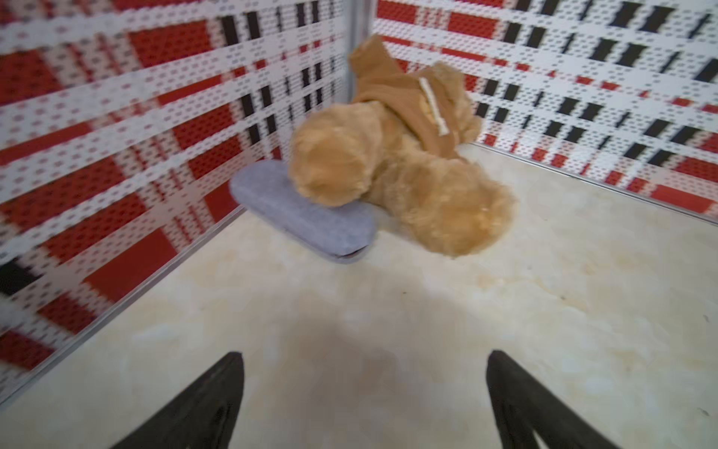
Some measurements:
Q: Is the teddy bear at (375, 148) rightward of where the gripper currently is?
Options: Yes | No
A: Yes
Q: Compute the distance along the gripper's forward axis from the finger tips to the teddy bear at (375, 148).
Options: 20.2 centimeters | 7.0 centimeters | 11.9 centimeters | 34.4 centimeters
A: 11.9 centimeters
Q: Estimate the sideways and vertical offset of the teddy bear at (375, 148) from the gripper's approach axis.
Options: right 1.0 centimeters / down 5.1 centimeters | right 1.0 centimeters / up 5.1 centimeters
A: right 1.0 centimeters / up 5.1 centimeters
